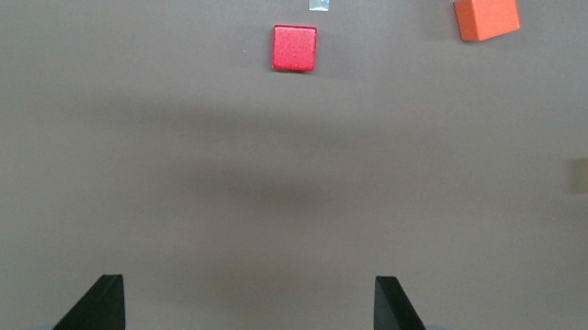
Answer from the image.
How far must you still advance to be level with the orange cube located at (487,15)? Roughly 33 cm.
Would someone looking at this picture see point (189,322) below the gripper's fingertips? Yes.
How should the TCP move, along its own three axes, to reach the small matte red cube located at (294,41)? In the end effector's own frame, reaching the small matte red cube located at (294,41) takes a move of 3 cm to the right, 13 cm up and 33 cm forward.
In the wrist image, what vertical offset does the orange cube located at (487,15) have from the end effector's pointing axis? Nudge it 16 cm up.
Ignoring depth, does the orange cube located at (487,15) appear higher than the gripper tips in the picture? Yes.
